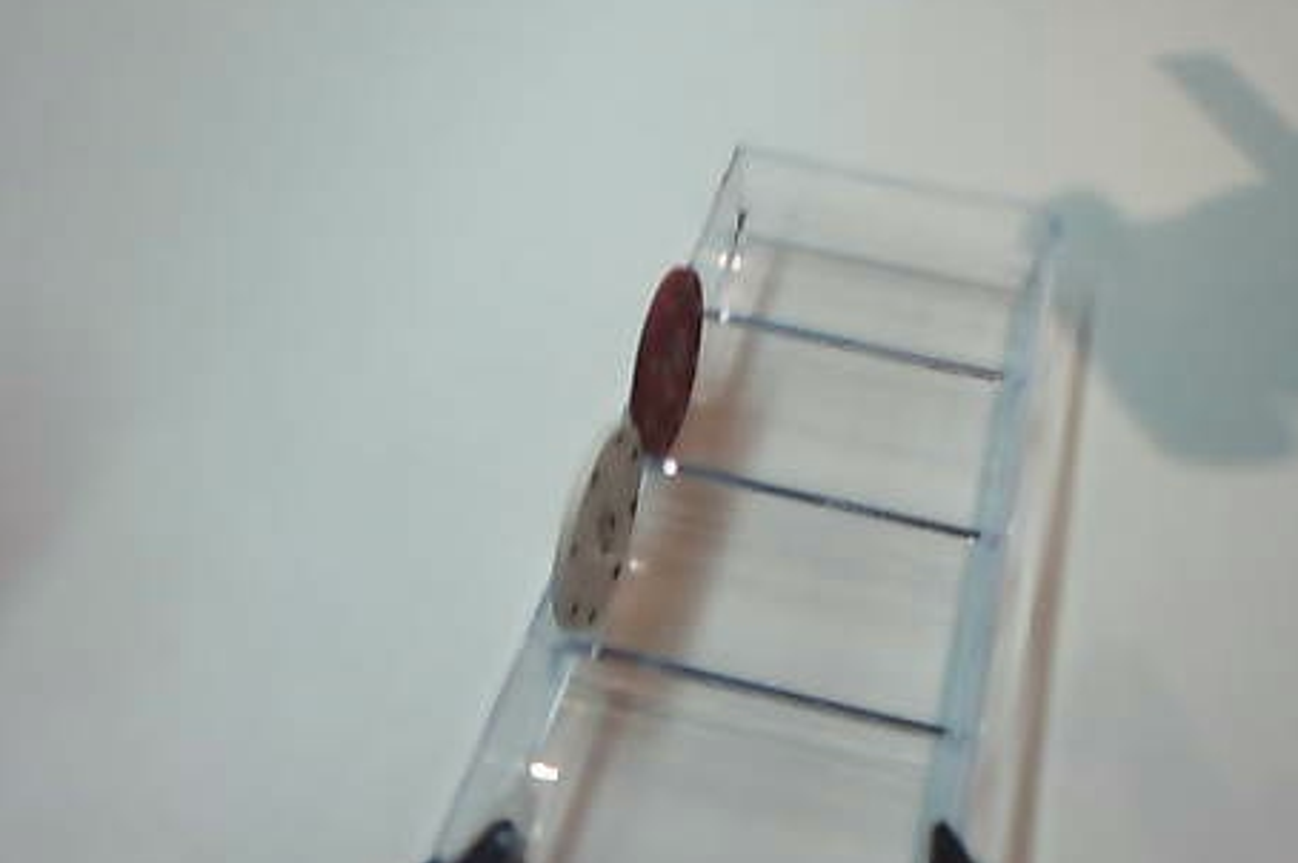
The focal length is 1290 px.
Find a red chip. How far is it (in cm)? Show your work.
Location: (670, 330)
Edges: (648, 451), (685, 266)
Apparent span = sqrt((685 - 648)**2 + (451 - 266)**2) = 189 px
True span ~ 3.6 cm
Depth = focal length * true span / apparent span = 1290 * 3.6 / 189 = 24.6 cm
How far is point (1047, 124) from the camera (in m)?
0.347
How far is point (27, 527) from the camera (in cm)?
24.3
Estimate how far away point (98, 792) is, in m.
0.212
